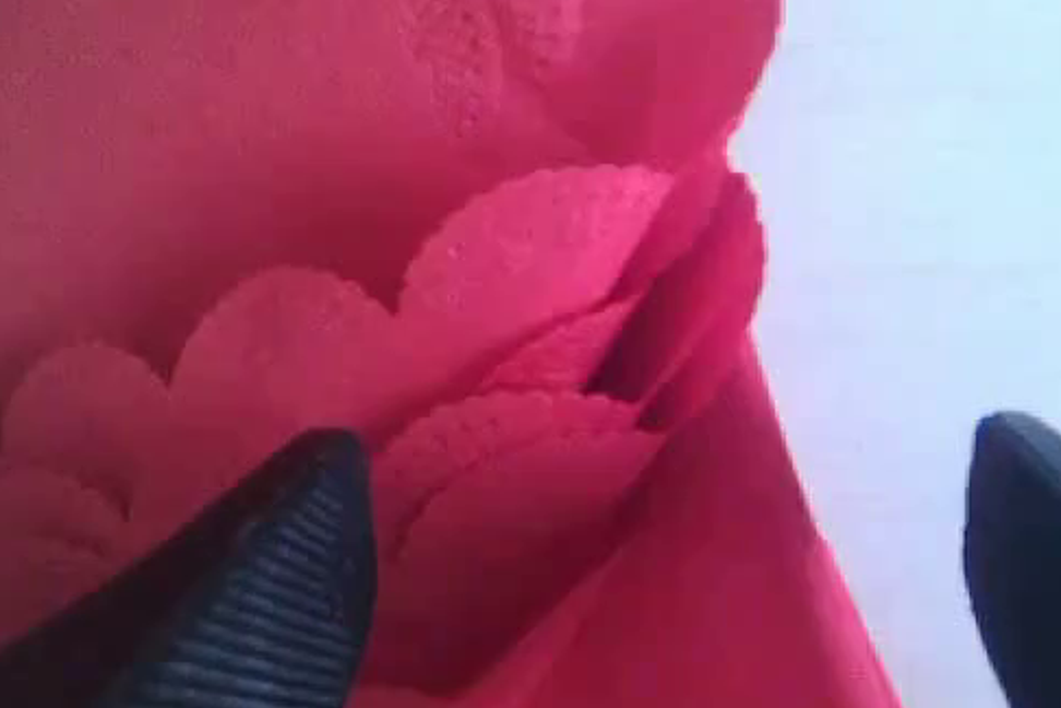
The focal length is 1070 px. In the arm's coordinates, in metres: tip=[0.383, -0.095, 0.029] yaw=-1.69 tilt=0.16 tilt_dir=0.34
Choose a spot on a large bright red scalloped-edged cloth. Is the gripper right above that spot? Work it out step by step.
Large bright red scalloped-edged cloth: at (367, 29)
Spot straight below the gripper: (674, 420)
Error right in the image ≈ -0.044 m
Error up in the image ≈ 0.048 m
Image right, in the arm's axes = (cos(yaw), sin(yaw)) = (cos(-1.69), sin(-1.69)) = (-0.119, -0.993)
Image up, in the arm's axes = (-sin(yaw), cos(yaw)) = (0.993, -0.119)
Move = error right * image right + error up * image up = -0.044 * (-0.119, -0.993) + 0.048 * (0.993, -0.119) = (0.053, 0.038) m
Target = tip + move = (0.383, -0.095) + (0.053, 0.038) = (0.436, -0.057) m
Length of the move = sqrt(0.053^2 + 0.038^2) = 0.065 m
Lined up (within 0.02 m)? 0.065 >= 0.02, so no
